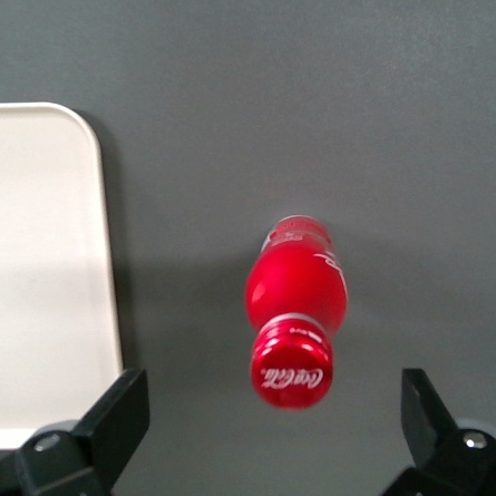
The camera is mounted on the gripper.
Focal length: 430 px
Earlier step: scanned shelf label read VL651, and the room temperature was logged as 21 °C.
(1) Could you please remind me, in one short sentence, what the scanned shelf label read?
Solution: The scanned shelf label read VL651.
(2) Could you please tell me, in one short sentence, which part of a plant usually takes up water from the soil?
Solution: The roots usually take up water from the soil.
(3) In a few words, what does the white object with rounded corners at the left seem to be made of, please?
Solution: Smooth white plastic, it seems.
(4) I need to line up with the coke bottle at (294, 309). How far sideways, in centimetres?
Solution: Approximately 0.9 centimetres right.
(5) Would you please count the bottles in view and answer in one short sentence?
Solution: There is one bottle in view.
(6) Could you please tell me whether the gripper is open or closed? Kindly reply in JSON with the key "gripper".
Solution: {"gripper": "open"}
